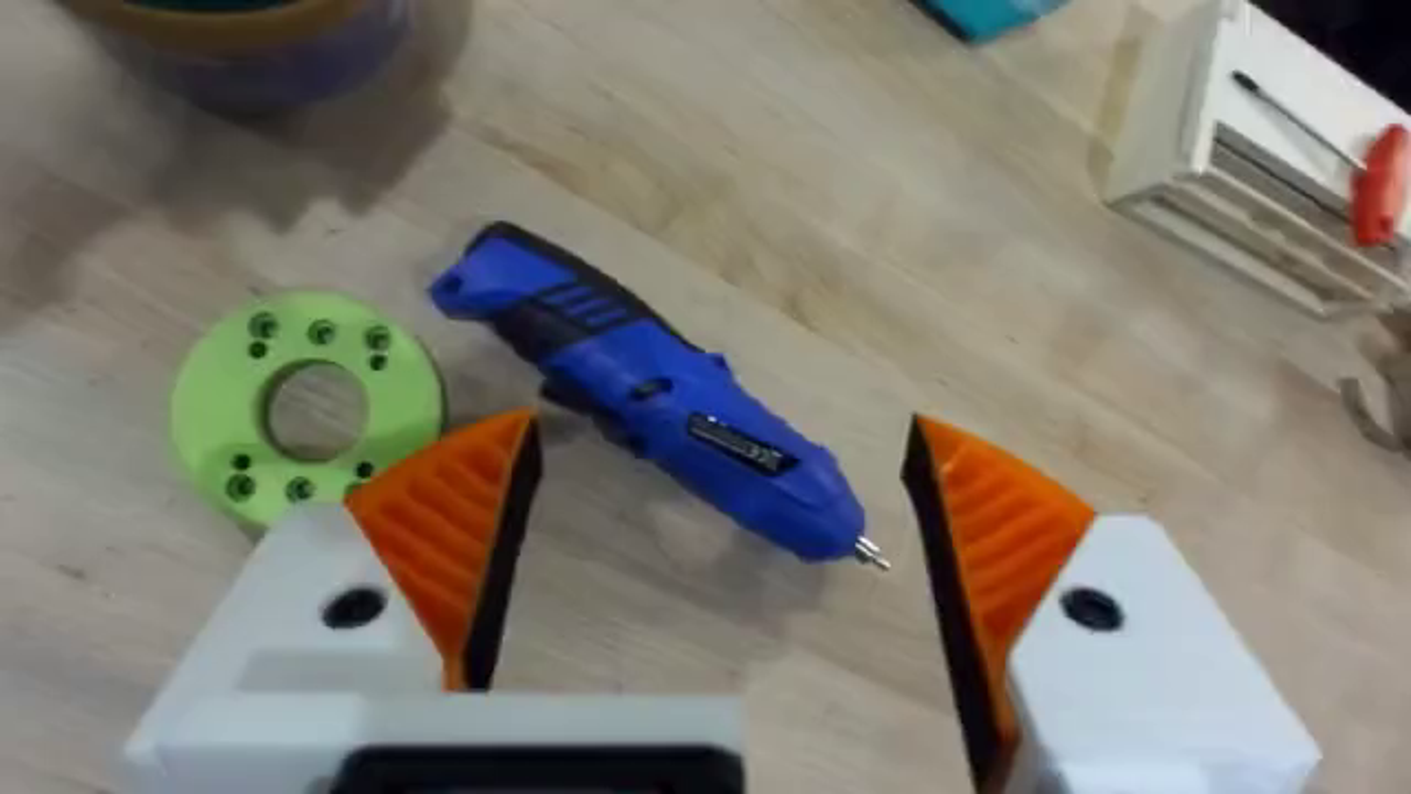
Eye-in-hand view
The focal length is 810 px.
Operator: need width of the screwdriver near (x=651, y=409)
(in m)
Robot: It measures about 0.051 metres.
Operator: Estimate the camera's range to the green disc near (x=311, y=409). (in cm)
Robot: Its depth is about 31.4 centimetres.
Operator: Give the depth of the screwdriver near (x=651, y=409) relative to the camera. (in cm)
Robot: Approximately 31.2 centimetres.
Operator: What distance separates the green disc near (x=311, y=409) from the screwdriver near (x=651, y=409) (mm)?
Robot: My estimate is 132 millimetres.
